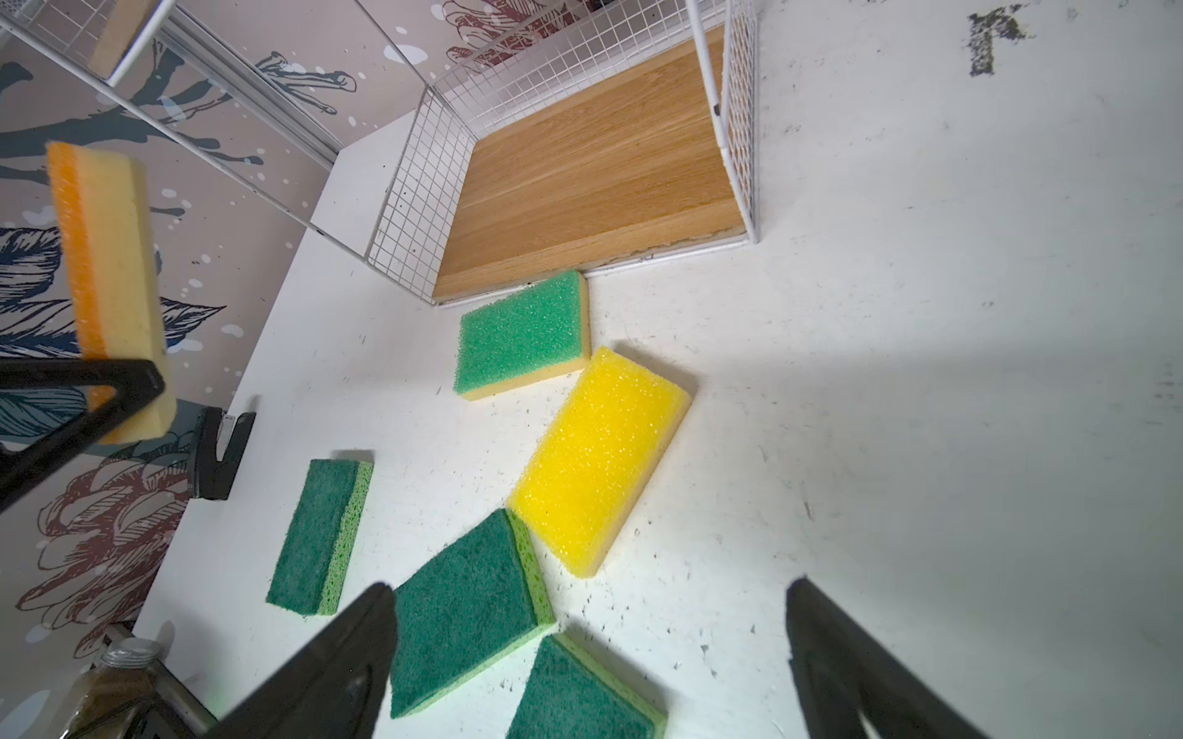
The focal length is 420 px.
the yellow sponge maximum length - 11.4 cm.
the yellow sponge width estimate - 7.1 cm.
the yellow sponge distance to camera - 24.7 cm.
